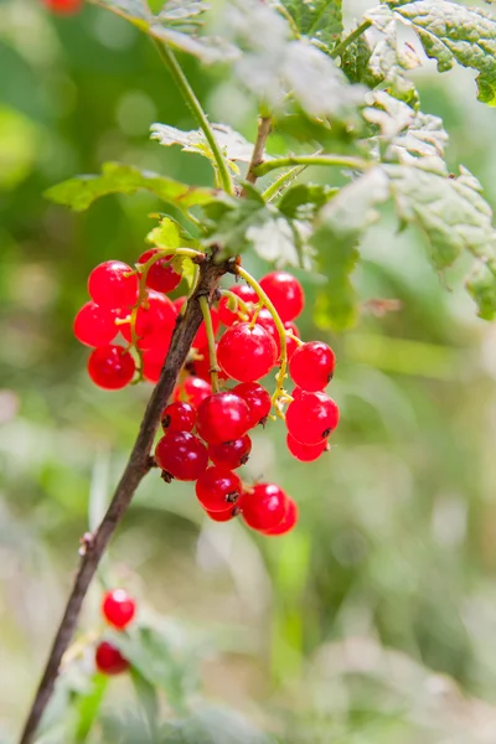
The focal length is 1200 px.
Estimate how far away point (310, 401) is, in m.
0.20
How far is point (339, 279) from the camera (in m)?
0.17
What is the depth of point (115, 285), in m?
0.20
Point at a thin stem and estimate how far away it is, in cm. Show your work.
Pixel: (196, 113)
Endpoints: (155, 39), (233, 194)
Apparent size = sqrt((233 - 155)^2 + (194 - 39)^2) = 174 px
True size: about 2.6 cm
Distance from the camera = focal length * true size / apparent size = 1200 * 2.6 / 174 = 17.9 cm
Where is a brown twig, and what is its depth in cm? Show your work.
Pixel: (258, 149)
Endpoints: (244, 195), (267, 117)
Apparent size = sqrt((267 - 244)^2 + (195 - 117)^2) = 81 px
True size: about 1.3 cm
Distance from the camera = focal length * true size / apparent size = 1200 * 1.3 / 81 = 19.3 cm
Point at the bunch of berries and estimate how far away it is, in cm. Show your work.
Pixel: (213, 365)
Endpoints: (114, 261), (295, 521)
Apparent size = sqrt((295 - 114)^2 + (521 - 261)^2) = 317 px
True size: about 5.3 cm
Distance from the camera = focal length * true size / apparent size = 1200 * 5.3 / 317 = 20.1 cm
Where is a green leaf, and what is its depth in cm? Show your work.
Pixel: (127, 185)
Endpoints: (48, 189), (217, 192)
Apparent size = sqrt((217 - 48)^2 + (192 - 189)^2) = 169 px
True size: about 2.5 cm
Distance from the camera = focal length * true size / apparent size = 1200 * 2.5 / 169 = 17.8 cm
